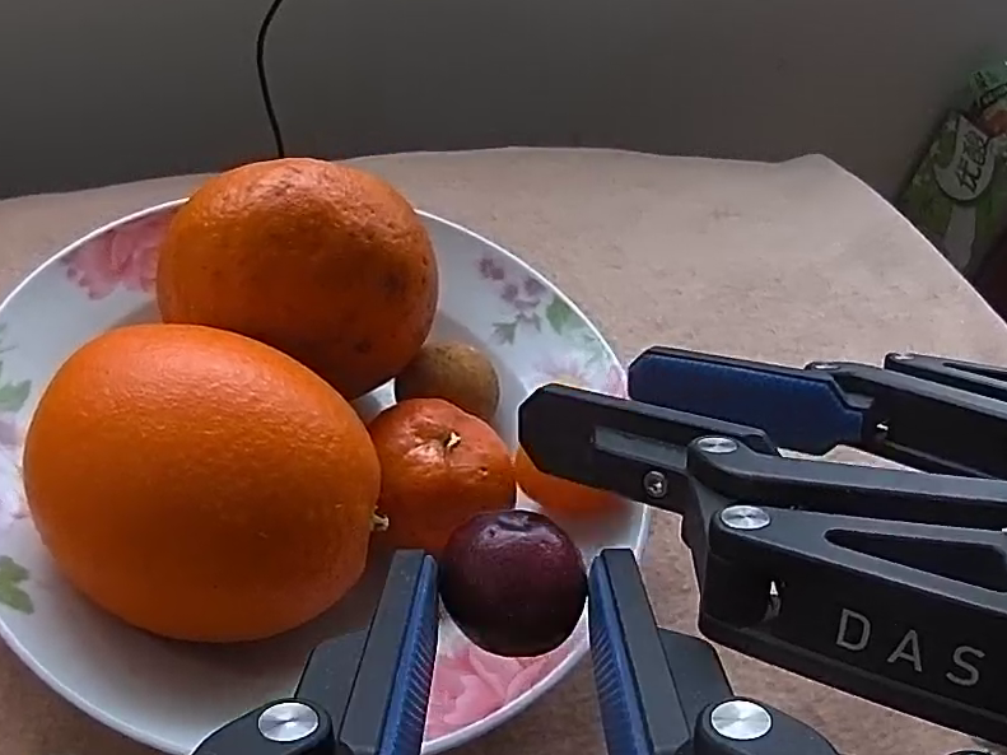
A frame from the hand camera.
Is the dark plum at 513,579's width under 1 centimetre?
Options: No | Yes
No

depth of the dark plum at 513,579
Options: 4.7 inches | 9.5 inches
4.7 inches

